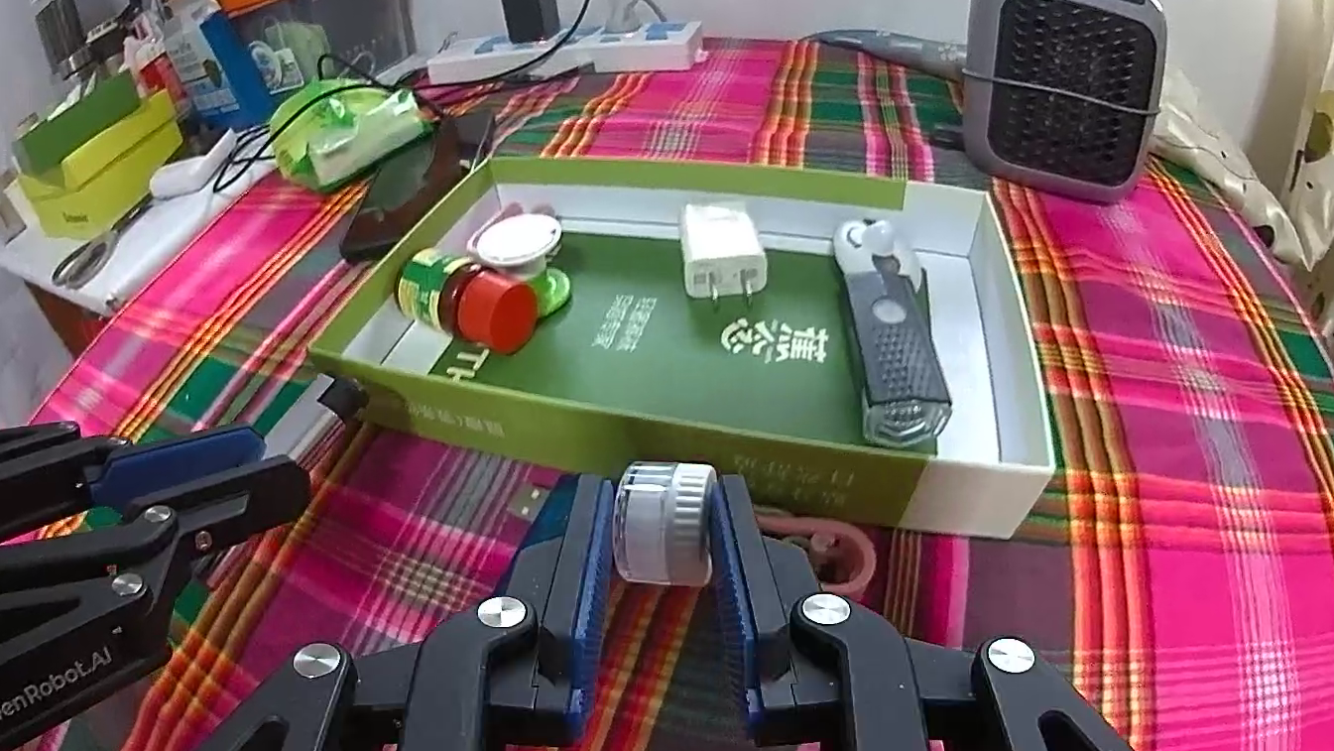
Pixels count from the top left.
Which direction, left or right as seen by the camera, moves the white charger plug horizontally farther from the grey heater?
left

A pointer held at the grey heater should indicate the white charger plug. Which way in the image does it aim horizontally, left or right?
left

